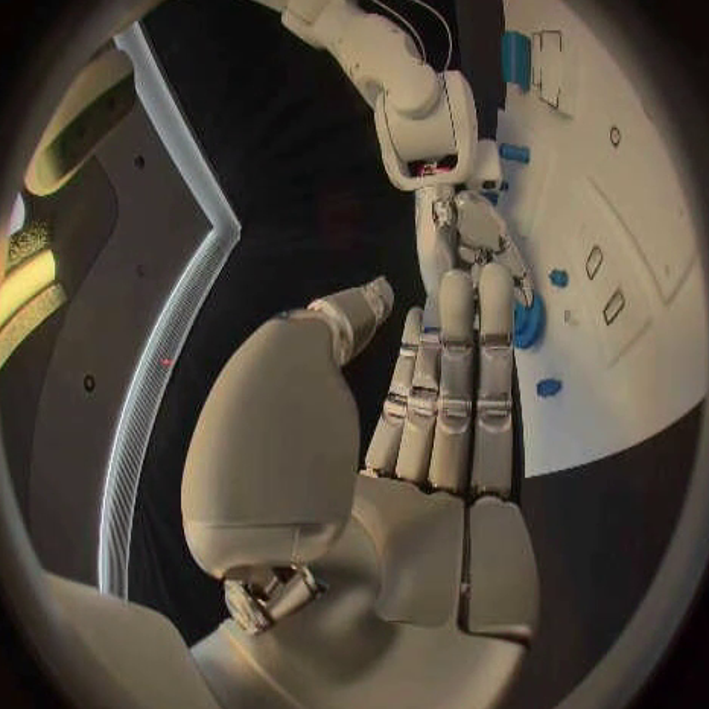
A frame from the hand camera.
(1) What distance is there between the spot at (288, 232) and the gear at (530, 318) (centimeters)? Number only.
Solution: 121.1
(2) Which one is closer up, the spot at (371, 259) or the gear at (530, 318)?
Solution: gear at (530, 318)
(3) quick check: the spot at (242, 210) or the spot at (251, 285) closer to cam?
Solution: spot at (251, 285)
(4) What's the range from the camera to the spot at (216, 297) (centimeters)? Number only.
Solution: 113.8
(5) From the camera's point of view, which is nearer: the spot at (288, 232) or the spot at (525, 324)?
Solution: spot at (525, 324)
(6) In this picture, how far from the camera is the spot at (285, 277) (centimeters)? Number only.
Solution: 97.1
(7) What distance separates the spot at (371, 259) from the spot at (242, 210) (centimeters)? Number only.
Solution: 110.4
